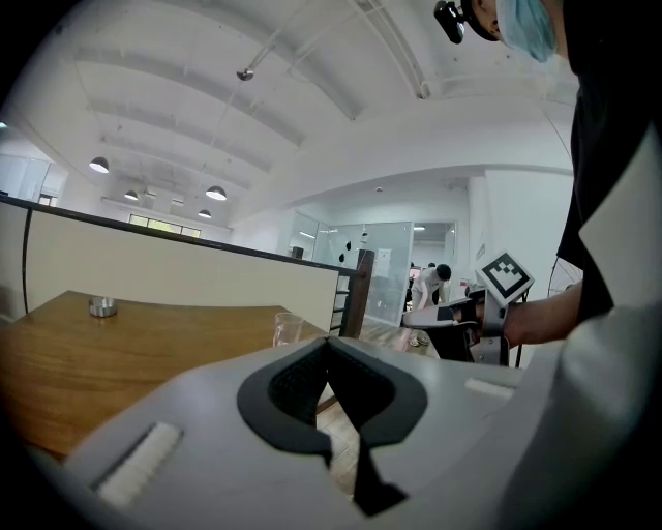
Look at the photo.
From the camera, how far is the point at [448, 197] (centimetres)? 279.6 cm.
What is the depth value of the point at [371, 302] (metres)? Maybe 3.705 m.
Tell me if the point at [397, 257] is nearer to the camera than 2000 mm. No
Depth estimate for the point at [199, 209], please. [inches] Around 174.8 in.
